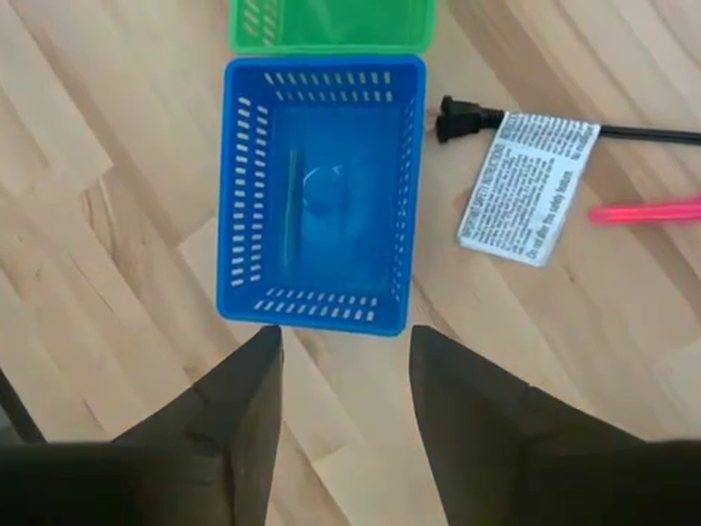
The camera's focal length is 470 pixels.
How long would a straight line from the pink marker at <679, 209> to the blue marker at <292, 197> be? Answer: Somewhere around 23.6 cm.
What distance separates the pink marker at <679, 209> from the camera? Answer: 29.6 cm, roughly.
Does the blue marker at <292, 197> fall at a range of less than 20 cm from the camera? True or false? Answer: false
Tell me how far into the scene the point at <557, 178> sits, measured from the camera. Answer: I'd say 30.2 cm.
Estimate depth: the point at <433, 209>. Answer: Looks like 31.9 cm.
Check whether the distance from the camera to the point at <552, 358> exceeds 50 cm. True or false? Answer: false
